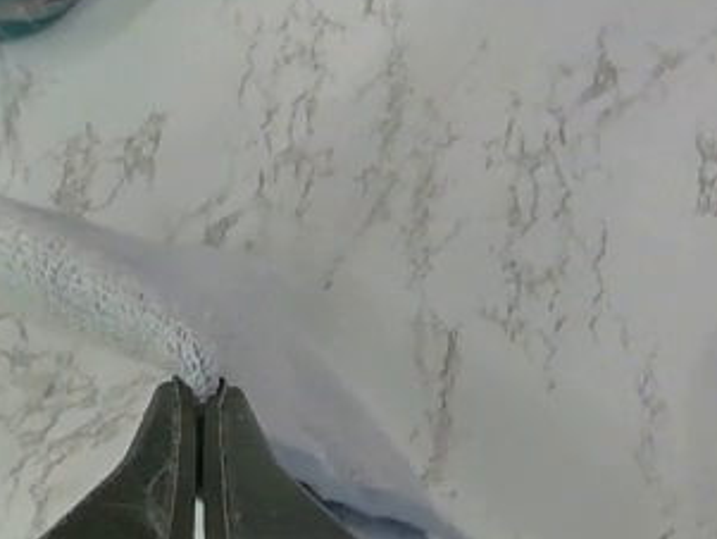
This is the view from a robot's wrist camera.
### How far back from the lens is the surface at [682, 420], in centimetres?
Approx. 47.0 cm.

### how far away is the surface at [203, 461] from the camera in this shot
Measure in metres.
Approx. 0.110 m.

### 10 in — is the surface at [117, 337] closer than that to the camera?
Yes.

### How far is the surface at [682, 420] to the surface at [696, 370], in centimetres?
Approx. 2.6 cm.

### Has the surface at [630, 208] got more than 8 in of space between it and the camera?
Yes.

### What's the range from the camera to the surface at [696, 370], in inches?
Approx. 18.9 in.

